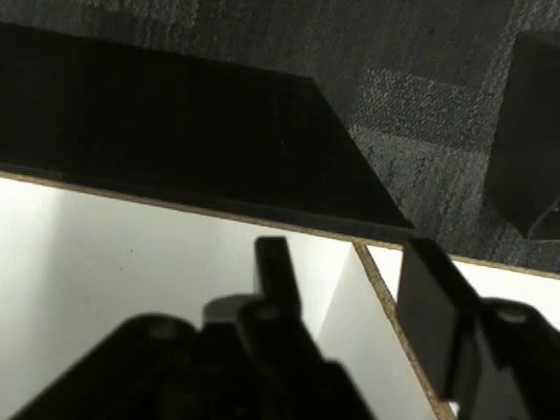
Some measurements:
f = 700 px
Relative to the camera, the surface at <474, 242> sits at a depth of forty-five inches.
The depth of the surface at <199, 280> is twenty-two inches.
The scene depth at the surface at <242, 149> is twenty-six inches.
Between the surface at <315, 178> and the surface at <436, 198>, the one that comes first in depth is the surface at <315, 178>.
Looking through the camera, the surface at <302, 194> is about twenty-three inches away.
From the look of it, the surface at <170, 217> is twenty-one inches from the camera.
